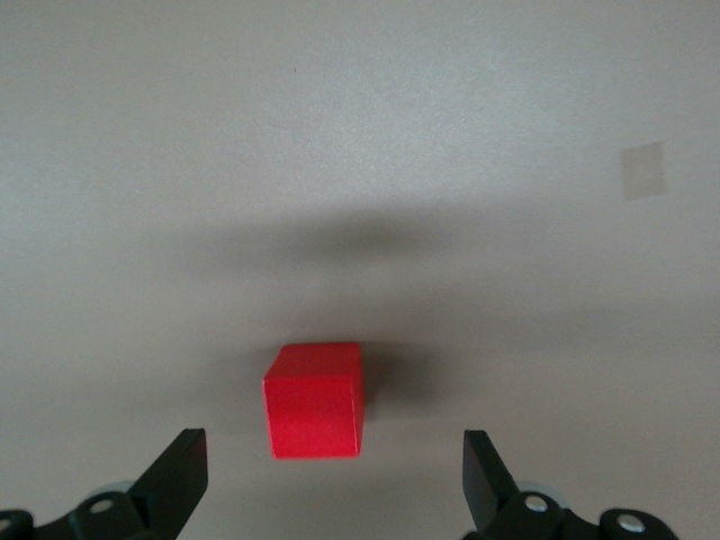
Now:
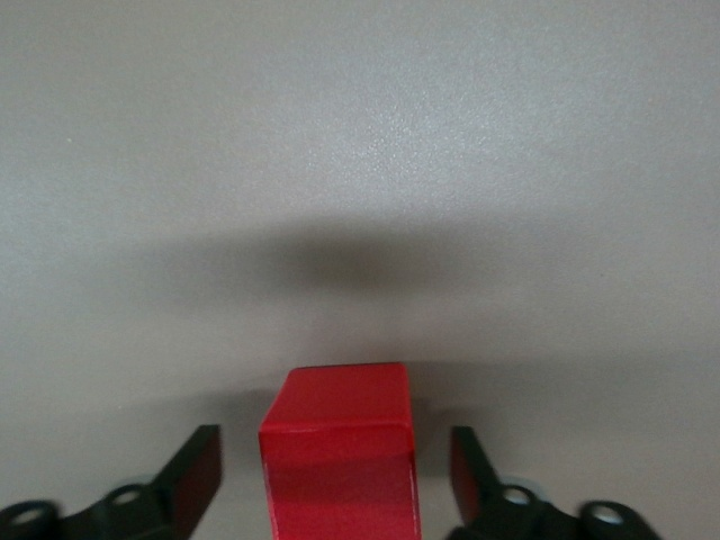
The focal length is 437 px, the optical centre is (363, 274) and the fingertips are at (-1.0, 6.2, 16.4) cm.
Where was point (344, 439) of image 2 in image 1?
[315, 386]
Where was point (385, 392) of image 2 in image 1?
[344, 359]
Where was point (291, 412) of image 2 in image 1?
[284, 369]
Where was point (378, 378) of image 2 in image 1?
[342, 351]
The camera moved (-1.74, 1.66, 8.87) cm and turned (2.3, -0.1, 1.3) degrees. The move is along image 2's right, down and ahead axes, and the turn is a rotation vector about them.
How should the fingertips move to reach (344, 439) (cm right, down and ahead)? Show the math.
Match in image 1: (315, 386)
Lens distortion: small
Corrected for the turn = (315, 386) rotated by (-2.3, 0.1, -1.3) degrees = (318, 406)
Shift in y = 406 − 439 = -33 px
Pixels from centre = 406 − 274 = 132 px
Depth = (focal length × move down − pixels from centre × move ahead) / shift = (437 × 1.66 − 132 × 8.87) / (-33) = (725.42 − 1170.84) / (-33) = -445.42 / (-33) = 13.5 cm
Right of the camera = (x − centre x) × depth / focal length = (344 − 363) × 13.5 / 437 = -0.6 cm
Down from the camera = (y − centre y) × depth / focal length = (439 − 274) × 13.5 / 437 = 5.1 cm
From the fingertips = (right, down, depth) − fingertips = (-0.6, 5.1, 13.5) − (-1.0, 6.2, 16.4) = (0.4, -1.1, -2.9) cm
Between the fingers? maybe
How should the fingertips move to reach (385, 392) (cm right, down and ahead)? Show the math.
Match in image 1: (344, 359)
Lens distortion: small
Corrected for the turn = (344, 359) rotated by (-2.3, 0.1, -1.3) degrees = (347, 378)
Shift in x = 347 − 385 = -38 px
Pixels from centre = 347 − 363 = -16 px
Depth = (focal length × move right − pixels from centre × move ahead) / shift = (437 × (-1.74) − (-16) × 8.87) / (-38) = (-760.38 − (-141.92)) / (-38) = -618.46 / (-38) = 16.3 cm
Right of the camera = (x − centre x) × depth / focal length = (385 − 363) × 16.3 / 437 = 0.8 cm
Down from the camera = (y − centre y) × depth / focal length = (392 − 274) × 16.3 / 437 = 4.4 cm
From the fingertips = (right, down, depth) − fingertips = (0.8, 4.4, 16.3) − (-1.0, 6.2, 16.4) = (1.8, -1.8, -0.1) cm
Between the fingers? no
